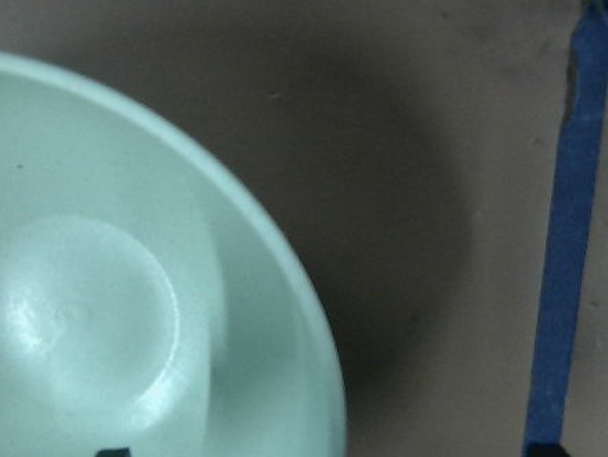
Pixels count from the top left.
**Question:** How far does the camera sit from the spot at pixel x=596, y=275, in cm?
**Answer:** ~16.3 centimetres

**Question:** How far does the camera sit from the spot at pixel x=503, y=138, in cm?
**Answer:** ~15.3 centimetres

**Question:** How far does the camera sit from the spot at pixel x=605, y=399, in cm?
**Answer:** ~17.2 centimetres

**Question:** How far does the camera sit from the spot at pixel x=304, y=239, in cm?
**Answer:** ~16.1 centimetres

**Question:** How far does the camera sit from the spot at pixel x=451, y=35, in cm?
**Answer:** ~14.7 centimetres

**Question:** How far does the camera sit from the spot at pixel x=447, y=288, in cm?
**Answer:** ~16.4 centimetres

